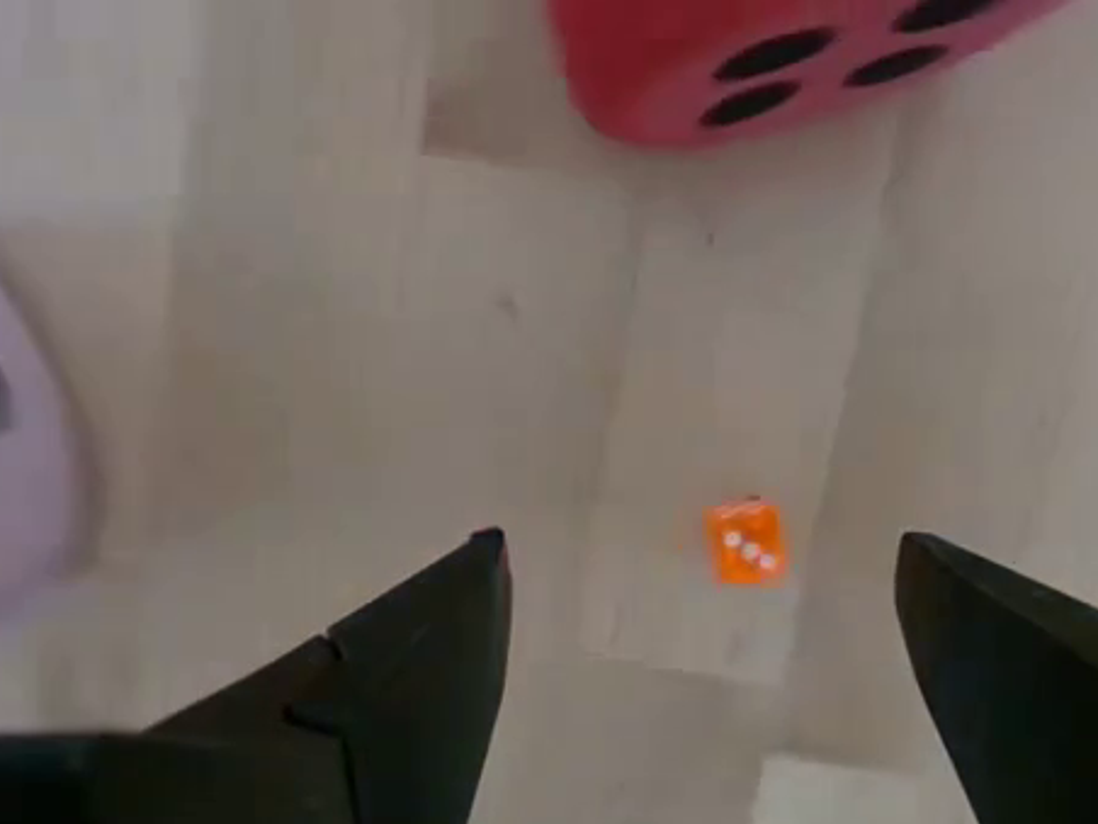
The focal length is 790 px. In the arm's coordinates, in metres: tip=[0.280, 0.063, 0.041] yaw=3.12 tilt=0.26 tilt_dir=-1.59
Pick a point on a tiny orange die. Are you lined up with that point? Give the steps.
Tiny orange die: pixel (744, 540)
Going straight down, the gripper lands at: (689, 493)
Error right in the picture: about 0.011 m
Error up in the picture: about -0.010 m
Picture right, in the arm's axes = (cos(yaw), sin(yaw)) = (cos(3.12), sin(3.12)) = (-1.000, 0.022)
Picture up, in the arm's axes = (-sin(yaw), cos(yaw)) = (-0.022, -1.000)
Move = error right * picture right + error up * picture up = 0.011 * (-1.000, 0.022) + (-0.010) * (-0.022, -1.000) = (-0.011, 0.010) m
Goal = tip + move = (0.280, 0.063) + (-0.011, 0.010) = (0.269, 0.073) m
Length of the move = sqrt((-0.011)^2 + 0.010^2) = 0.015 m
Lined up (within 0.02 m)? 0.015 < 0.02, so yes
